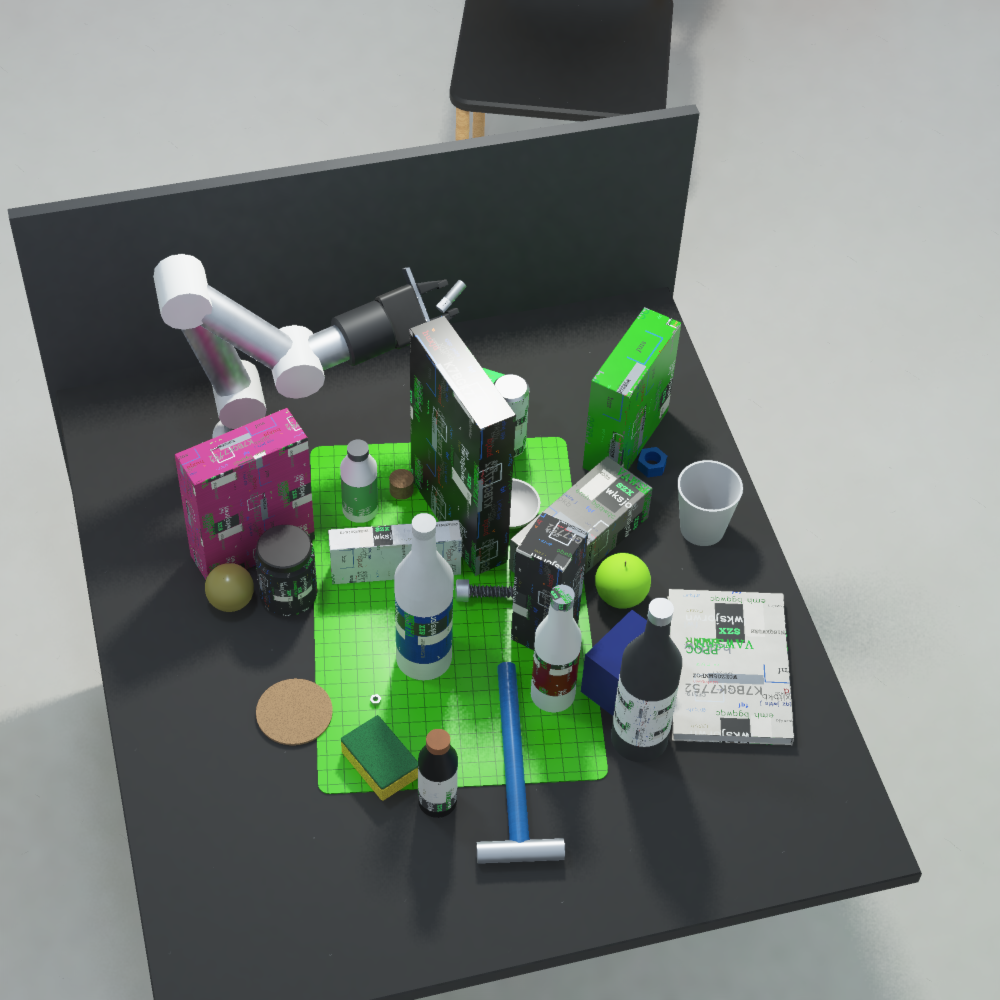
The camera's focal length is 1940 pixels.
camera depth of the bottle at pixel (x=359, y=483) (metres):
2.71
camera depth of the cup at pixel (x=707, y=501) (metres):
2.80
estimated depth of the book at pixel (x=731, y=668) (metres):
2.63
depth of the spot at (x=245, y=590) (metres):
2.65
